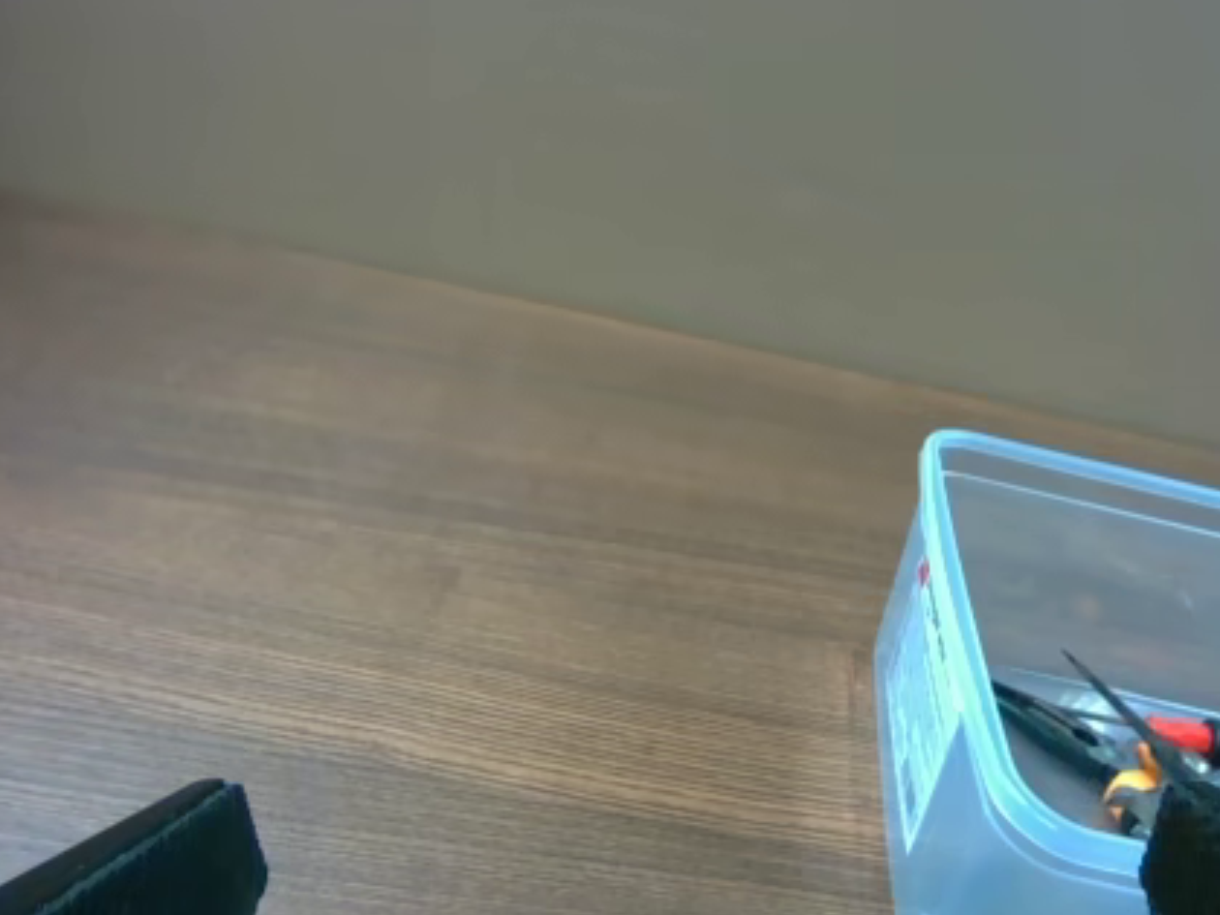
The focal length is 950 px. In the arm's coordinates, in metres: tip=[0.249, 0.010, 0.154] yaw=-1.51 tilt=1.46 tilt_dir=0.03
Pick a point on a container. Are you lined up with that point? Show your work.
Container: at (942, 695)
Spot straight below the gripper: below the image
Offset right in the image: about 0.085 m
Offset up in the image: about 0.125 m
Image right, in the arm's axes = (cos(yaw), sin(yaw)) = (cos(-1.51), sin(-1.51)) = (0.061, -0.998)
Image up, in the arm's axes = (-sin(yaw), cos(yaw)) = (0.998, 0.061)
Move = offset right * image right + offset up * image up = 0.085 * (0.061, -0.998) + 0.125 * (0.998, 0.061) = (0.130, -0.077) m
New position = tip + move = (0.249, 0.010) + (0.130, -0.077) = (0.379, -0.067) m
Distance to move = sqrt(0.130^2 + (-0.077)^2) = 0.151 m
Lined up (within 0.02 m)? 0.151 >= 0.02, so no
